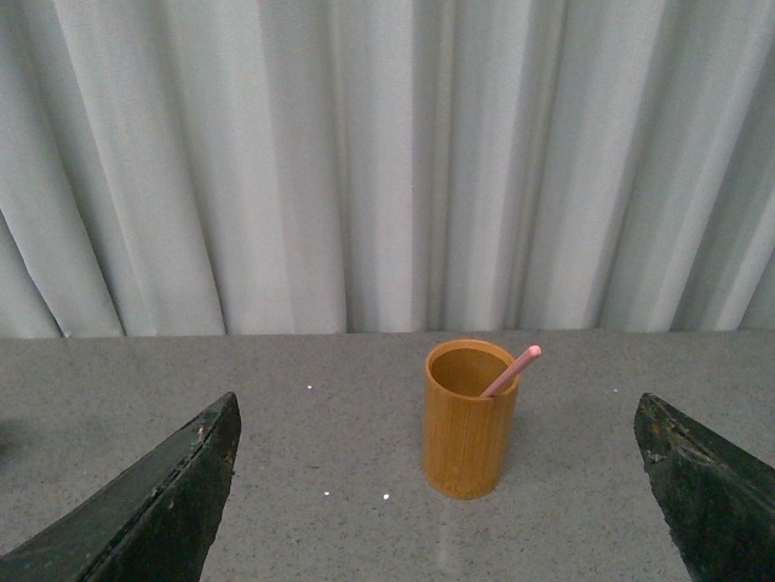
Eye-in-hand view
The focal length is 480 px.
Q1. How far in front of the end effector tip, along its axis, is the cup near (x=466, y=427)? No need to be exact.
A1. 22cm

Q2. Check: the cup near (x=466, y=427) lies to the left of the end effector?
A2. no

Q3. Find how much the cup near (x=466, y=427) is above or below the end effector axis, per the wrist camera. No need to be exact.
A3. 22cm down

